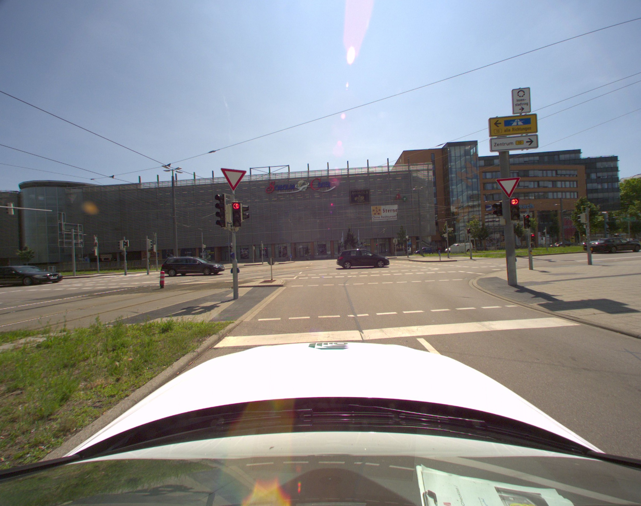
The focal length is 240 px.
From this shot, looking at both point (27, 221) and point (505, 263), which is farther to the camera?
point (27, 221)

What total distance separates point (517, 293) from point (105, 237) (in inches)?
3624

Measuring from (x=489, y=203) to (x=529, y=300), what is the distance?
74701mm

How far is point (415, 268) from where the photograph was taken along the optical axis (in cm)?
1733

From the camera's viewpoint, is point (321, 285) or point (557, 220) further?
point (557, 220)

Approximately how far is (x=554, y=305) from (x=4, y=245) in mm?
116890

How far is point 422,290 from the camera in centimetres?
874

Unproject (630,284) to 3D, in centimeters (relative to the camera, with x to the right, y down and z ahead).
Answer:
(943, 102, 740)

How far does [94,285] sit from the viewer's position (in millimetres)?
14974

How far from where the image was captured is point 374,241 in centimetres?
6582

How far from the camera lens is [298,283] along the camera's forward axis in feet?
37.8

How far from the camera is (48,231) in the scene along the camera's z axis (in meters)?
67.5

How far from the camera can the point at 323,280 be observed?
1232 cm

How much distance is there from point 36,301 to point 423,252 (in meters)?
47.1

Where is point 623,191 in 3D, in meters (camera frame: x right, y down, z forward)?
(95.25, -18.80, 76.47)

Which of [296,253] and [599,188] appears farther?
[599,188]

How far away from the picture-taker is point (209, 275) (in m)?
18.8

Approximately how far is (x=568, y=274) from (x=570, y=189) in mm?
86181

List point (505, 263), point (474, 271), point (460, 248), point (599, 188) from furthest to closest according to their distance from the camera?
1. point (599, 188)
2. point (460, 248)
3. point (505, 263)
4. point (474, 271)

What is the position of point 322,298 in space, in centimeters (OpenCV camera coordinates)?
(-8, 149, 781)

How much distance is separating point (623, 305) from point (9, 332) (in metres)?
12.9

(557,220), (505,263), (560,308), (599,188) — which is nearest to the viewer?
(560,308)

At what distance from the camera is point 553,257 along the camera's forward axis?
21.3 m
